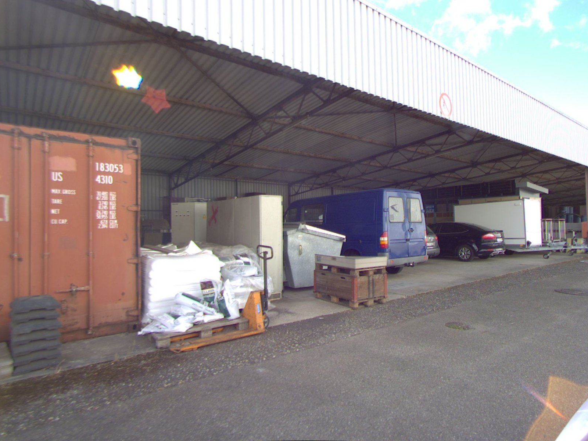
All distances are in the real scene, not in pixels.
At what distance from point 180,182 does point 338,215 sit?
33.3ft

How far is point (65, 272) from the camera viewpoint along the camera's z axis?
4.69 meters

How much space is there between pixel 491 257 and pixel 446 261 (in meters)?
2.67

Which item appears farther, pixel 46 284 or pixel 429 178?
pixel 429 178

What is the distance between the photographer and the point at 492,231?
1307 cm

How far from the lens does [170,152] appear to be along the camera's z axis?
51.9ft

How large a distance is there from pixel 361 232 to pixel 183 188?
1275 cm

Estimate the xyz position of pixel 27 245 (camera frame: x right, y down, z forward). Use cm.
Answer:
(-316, 29, 447)

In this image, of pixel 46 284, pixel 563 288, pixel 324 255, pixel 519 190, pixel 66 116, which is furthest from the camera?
pixel 519 190

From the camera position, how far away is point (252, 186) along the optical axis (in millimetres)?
21906

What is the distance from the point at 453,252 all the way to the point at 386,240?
6469 millimetres

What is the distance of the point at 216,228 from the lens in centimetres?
869

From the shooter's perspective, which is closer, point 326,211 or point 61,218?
point 61,218

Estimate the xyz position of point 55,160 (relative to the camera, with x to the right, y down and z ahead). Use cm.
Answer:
(-295, -71, 464)

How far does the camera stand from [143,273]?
5.42 m

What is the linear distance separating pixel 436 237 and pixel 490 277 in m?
3.14

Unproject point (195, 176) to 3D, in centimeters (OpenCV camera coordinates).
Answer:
(-522, -225, 1969)

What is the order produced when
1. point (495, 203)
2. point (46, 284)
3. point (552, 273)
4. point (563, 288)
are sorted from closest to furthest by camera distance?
point (46, 284) < point (563, 288) < point (552, 273) < point (495, 203)

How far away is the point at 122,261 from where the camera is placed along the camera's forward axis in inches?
200

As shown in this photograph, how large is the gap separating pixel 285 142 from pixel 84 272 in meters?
11.6

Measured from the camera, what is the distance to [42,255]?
4536 mm

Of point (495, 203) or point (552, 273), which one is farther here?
point (495, 203)

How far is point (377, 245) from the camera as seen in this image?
8.92 metres
